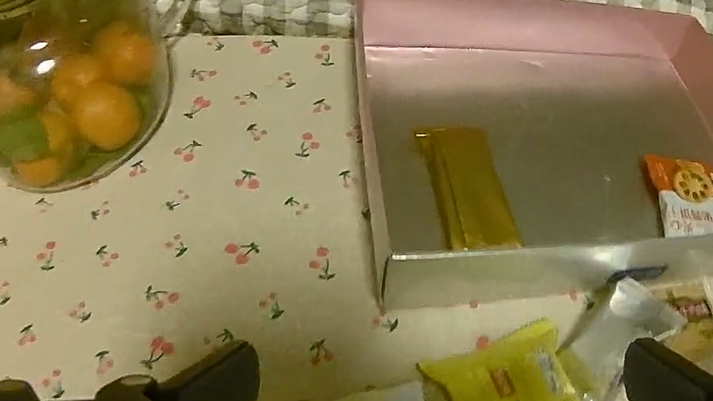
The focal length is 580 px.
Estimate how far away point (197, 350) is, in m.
0.239
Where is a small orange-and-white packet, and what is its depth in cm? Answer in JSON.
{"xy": [685, 198], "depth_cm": 31.3}
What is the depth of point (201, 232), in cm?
27.6
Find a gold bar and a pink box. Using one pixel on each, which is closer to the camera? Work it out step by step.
Gold bar: at (468, 186), depth ≈ 29.5 cm
Pink box: at (524, 25), depth ≈ 37.7 cm
Comparison: 29.5 < 37.7
Closer to the camera: gold bar
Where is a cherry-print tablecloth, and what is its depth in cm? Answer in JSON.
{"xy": [82, 274], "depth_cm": 24.9}
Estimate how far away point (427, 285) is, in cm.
24.8
